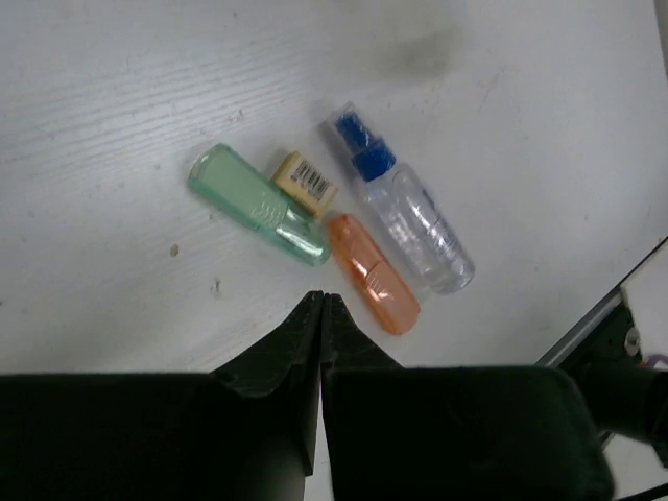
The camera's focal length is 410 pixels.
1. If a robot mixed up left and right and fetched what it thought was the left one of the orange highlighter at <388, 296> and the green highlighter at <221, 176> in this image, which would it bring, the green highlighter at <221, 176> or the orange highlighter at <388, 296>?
the orange highlighter
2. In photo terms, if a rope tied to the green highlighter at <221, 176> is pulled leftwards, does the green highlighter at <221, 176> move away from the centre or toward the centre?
away from the centre
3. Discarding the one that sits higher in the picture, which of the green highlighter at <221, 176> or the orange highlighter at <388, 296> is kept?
the orange highlighter
